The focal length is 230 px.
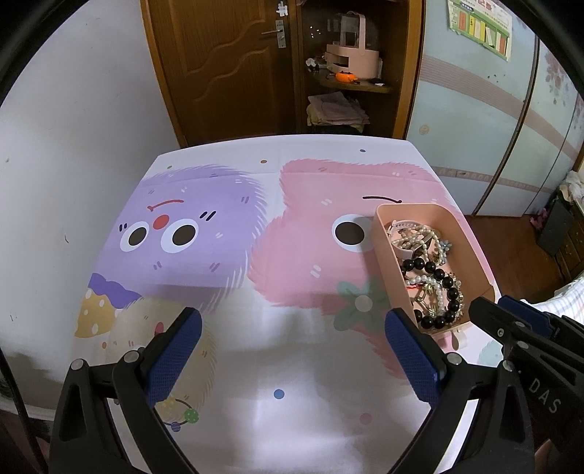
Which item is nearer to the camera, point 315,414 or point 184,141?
point 315,414

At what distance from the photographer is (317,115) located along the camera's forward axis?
99.5 cm

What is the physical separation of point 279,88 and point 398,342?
4.886 ft

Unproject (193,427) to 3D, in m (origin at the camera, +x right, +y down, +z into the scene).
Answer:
(-0.102, 0.190, 0.163)

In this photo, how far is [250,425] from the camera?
0.169 metres

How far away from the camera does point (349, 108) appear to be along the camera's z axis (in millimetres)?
1017

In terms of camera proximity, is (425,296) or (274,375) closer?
(274,375)

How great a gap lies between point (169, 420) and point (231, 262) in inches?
8.61

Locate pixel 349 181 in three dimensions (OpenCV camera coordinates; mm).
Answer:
(103, -117, 376)

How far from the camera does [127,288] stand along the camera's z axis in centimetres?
26.6

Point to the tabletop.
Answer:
[256,328]

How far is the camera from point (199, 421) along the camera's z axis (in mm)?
169

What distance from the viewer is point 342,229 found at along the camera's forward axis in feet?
1.021

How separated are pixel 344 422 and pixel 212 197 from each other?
377 mm

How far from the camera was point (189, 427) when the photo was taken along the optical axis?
0.534ft

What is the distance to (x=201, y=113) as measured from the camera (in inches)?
48.91

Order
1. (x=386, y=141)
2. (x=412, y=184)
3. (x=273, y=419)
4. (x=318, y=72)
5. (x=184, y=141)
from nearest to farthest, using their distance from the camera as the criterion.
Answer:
(x=273, y=419) → (x=412, y=184) → (x=386, y=141) → (x=318, y=72) → (x=184, y=141)

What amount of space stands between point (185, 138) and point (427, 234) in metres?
1.661
